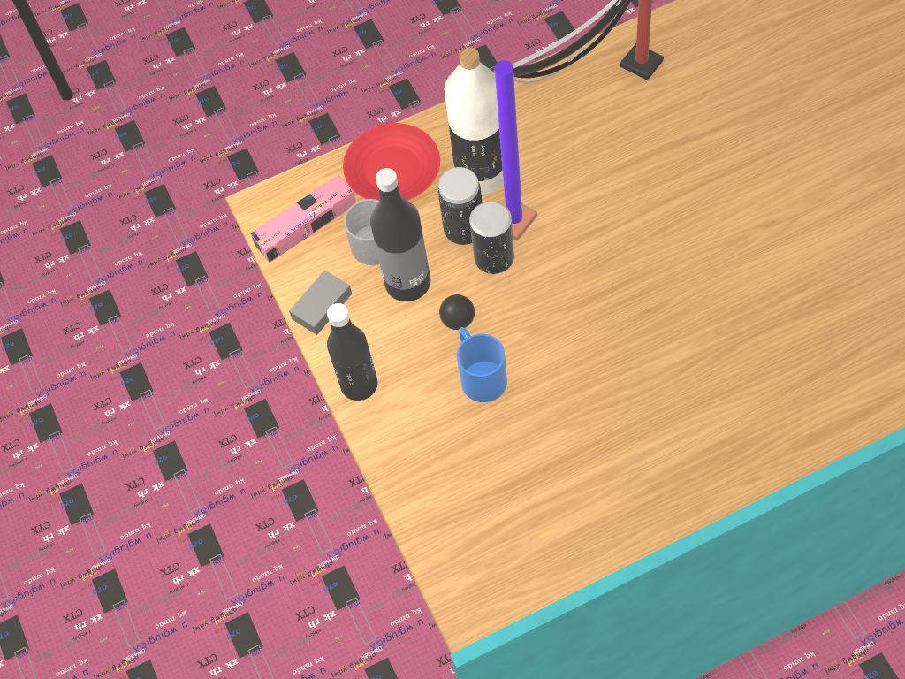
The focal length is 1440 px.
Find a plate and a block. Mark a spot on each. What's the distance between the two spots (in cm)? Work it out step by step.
Plate: at (395, 154), depth ≈ 246.6 cm
Block: at (319, 301), depth ≈ 231.2 cm
Offset in the image plane ≈ 28.3 cm
Depth offset = 246.6 - 231.2 = 15.4 cm
Straight-line distance = sqrt(offset in the image plane^2 + depth offset^2) = sqrt(28.3^2 + 15.4^2) = 32.2 cm
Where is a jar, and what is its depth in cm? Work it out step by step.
Location: (459, 202)
Edge pixels: (440, 208), (480, 204)
Size in the image = sqrt((480 - 440)^2 + (208 - 204)^2) = 40 px
Real size ≈ 6.3 cm
Distance = focal length * real size / size in the image = 1440 * 6.3 / 40 = 226.8 cm
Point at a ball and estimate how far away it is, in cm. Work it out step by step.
Location: (457, 311)
Edge pixels: (439, 312), (474, 312)
Size in the image = 474 - 439 = 35 px
Real size ≈ 5.4 cm
Distance = focal length * real size / size in the image = 1440 * 5.4 / 35 = 222.2 cm
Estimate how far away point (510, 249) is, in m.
2.30
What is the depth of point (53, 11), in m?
3.55
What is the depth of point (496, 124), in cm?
227.1
